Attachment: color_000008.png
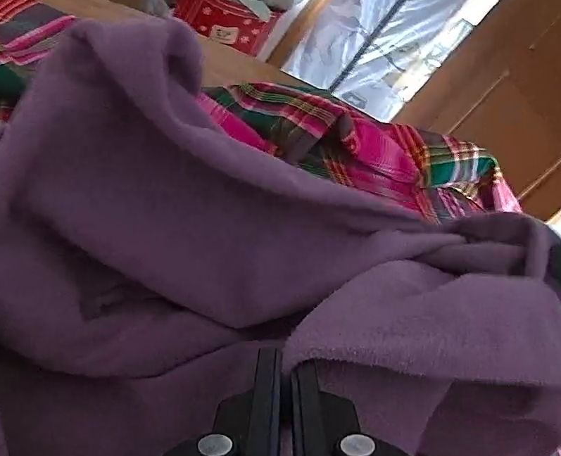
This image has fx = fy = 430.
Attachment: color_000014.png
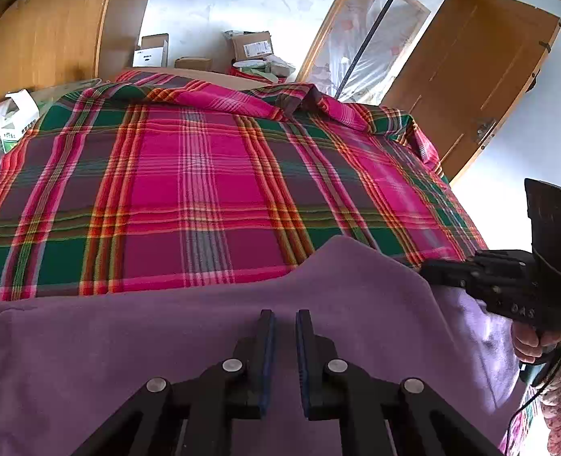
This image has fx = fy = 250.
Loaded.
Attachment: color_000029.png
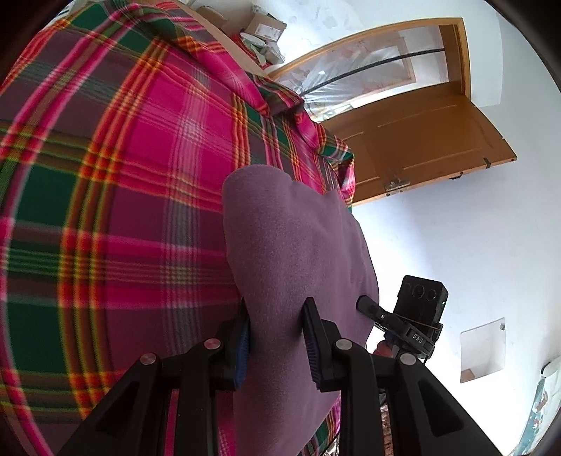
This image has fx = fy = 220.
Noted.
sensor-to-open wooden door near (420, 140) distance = 997 mm
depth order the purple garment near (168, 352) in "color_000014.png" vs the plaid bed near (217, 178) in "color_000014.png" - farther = the plaid bed
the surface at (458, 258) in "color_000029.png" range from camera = 1010 mm
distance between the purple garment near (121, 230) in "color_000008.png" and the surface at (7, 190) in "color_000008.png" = 53 mm
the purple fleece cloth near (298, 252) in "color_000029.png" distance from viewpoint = 132 mm
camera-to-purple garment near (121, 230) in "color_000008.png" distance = 171 mm
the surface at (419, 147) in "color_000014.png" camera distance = 491 mm
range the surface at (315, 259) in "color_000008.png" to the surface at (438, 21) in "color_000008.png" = 1943 mm
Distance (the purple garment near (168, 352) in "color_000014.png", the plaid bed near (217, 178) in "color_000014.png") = 155 mm
